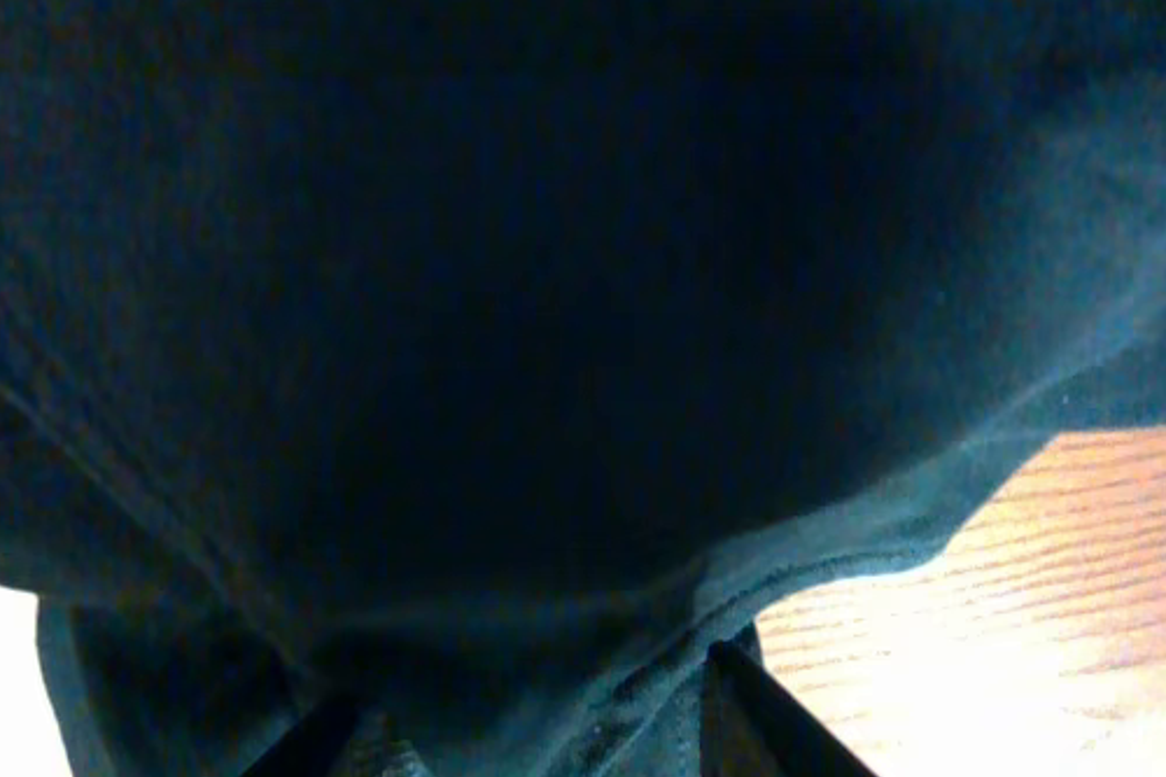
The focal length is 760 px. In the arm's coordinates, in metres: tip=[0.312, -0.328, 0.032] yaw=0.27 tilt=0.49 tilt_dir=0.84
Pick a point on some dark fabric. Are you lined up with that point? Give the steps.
Dark fabric: pixel (413, 339)
Spot straight below the gripper: (481, 614)
Offset right in the image ≈ -0.007 m
Offset up in the image ≈ 0.040 m
Image right, in the arm's axes = (cos(yaw), sin(yaw)) = (cos(0.27), sin(0.27)) = (0.964, 0.267)
Image up, in the arm's axes = (-sin(yaw), cos(yaw)) = (-0.267, 0.964)
Move = offset right × image right + offset up × image up = -0.007 × (0.964, 0.267) + 0.040 × (-0.267, 0.964) = (-0.017, 0.037) m
Target = tip + move = (0.312, -0.328) + (-0.017, 0.037) = (0.295, -0.291) m
Distance to move = √((-0.017)² + 0.037²) = 0.041 m
Lined up (within 0.02 m)? 0.041 ≥ 0.02, so no
